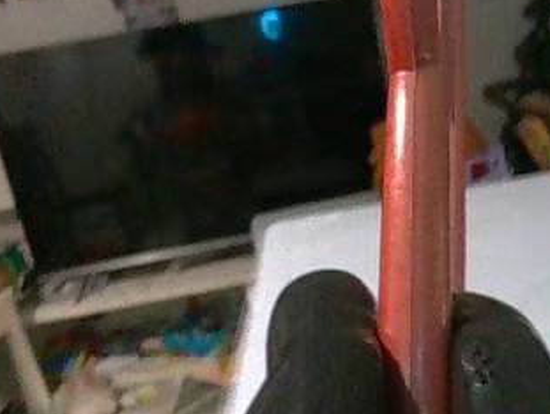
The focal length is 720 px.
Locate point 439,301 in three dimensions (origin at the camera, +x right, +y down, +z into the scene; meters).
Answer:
(0.018, 0.011, 0.079)

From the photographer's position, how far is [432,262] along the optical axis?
81 millimetres

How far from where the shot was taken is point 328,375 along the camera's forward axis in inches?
2.67

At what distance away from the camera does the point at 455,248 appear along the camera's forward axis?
0.090 metres

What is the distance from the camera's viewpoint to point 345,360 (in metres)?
0.070

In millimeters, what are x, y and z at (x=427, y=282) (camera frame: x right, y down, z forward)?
(17, 9, 80)

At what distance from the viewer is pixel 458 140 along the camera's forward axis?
0.093 metres

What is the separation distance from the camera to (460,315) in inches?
3.17

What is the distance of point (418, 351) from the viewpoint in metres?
0.076

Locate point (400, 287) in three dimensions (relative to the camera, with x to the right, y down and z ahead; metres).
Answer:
(0.014, 0.009, 0.080)

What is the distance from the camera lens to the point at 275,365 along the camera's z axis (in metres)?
0.076

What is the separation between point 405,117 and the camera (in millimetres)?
92
